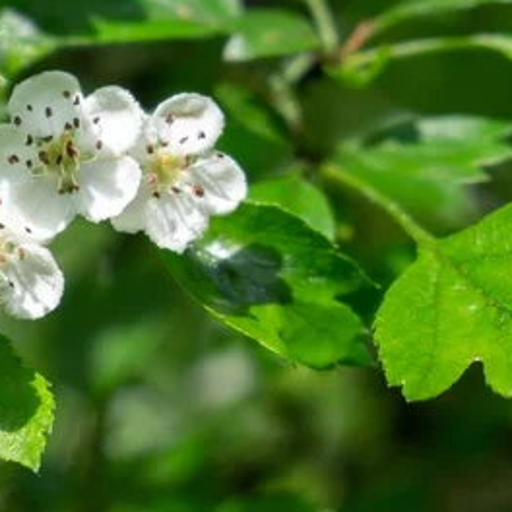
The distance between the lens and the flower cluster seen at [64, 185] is 0.18 m.
